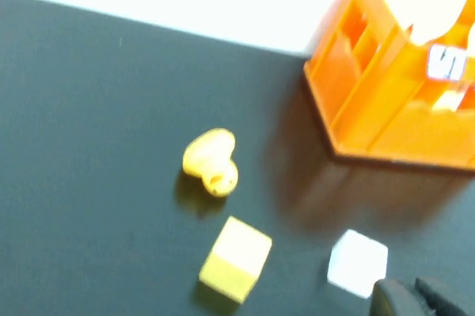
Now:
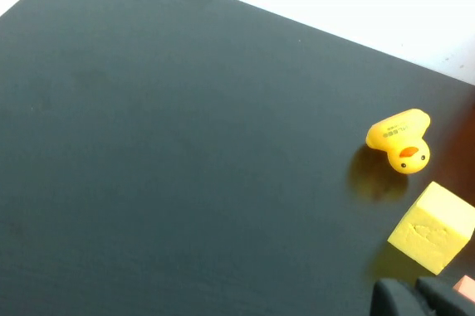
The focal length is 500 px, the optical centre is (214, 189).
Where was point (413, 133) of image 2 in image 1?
[219, 162]
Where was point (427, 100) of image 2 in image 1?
[251, 92]
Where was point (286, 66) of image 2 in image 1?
[106, 84]
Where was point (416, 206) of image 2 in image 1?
[213, 251]
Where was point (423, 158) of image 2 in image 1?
[230, 182]
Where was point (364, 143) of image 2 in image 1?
[182, 167]
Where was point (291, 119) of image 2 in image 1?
[108, 154]
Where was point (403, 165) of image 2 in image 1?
[214, 191]
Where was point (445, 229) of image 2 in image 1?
[238, 270]
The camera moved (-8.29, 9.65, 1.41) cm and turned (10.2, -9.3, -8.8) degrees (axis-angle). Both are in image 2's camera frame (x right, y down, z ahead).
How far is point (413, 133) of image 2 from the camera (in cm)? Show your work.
Same point in image 1: (219, 162)
Lens distortion: small
Corrected for the turn = (219, 162) rotated by (-10.2, 9.3, 8.8) degrees = (298, 259)
Disparity in y = 259 − 133 = 126 px
Pixels from centre = 259 − 189 = 70 px
Depth = (focal length × move down − pixels from centre × move ahead) ÷ disparity = (500 × 9.65 − 70 × 1.41) ÷ 126 = (4825 − 98.7) ÷ 126 = 4726.3 ÷ 126 = 37.5 cm
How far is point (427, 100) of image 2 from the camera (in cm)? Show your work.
Same point in image 1: (251, 92)
Lens distortion: small
Corrected for the turn = (251, 92) rotated by (-10.2, 9.3, 8.8) degrees = (341, 194)
Disparity in y = 194 − 100 = 94 px
Pixels from centre = 194 − 189 = 5 px
Depth = (focal length × move down − pixels from centre × move ahead) ÷ disparity = (500 × 9.65 − 5 × 1.41) ÷ 94 = (4825 − 7.05) ÷ 94 = 4817.95 ÷ 94 = 51.3 cm
